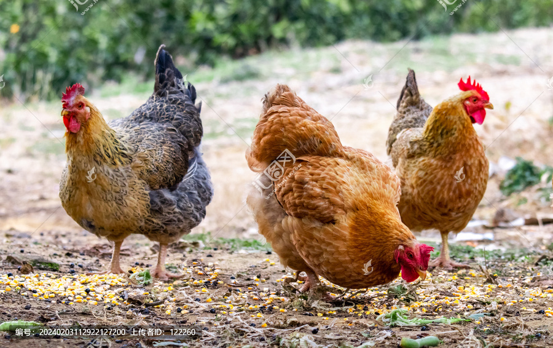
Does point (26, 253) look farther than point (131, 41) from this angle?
No

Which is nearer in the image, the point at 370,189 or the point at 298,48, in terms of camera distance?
the point at 370,189

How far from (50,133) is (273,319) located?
8720mm

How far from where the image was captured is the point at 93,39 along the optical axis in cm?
1516

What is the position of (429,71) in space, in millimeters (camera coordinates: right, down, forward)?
(3985, -2675, 13141)

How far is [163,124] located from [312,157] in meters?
1.93

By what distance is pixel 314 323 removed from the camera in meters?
3.53

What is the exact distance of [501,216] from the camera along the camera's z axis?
7.31 m

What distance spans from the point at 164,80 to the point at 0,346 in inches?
135

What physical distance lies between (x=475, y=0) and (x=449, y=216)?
20.1 meters

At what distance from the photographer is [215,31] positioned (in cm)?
1634

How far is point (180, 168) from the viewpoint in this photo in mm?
5059

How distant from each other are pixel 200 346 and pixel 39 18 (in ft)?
46.1

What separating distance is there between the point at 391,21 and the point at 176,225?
16855 millimetres

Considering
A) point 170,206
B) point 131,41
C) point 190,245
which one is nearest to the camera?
point 170,206

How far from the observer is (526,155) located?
378 inches

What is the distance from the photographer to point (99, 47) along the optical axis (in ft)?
50.3

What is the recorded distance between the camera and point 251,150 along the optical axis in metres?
4.51

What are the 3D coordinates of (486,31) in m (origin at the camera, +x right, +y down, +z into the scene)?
(9.54, -6.47, 22.98)

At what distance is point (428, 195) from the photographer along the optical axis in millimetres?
4824

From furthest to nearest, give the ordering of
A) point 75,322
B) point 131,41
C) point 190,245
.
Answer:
point 131,41, point 190,245, point 75,322

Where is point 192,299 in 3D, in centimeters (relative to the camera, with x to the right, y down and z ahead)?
(-68, 101, 409)
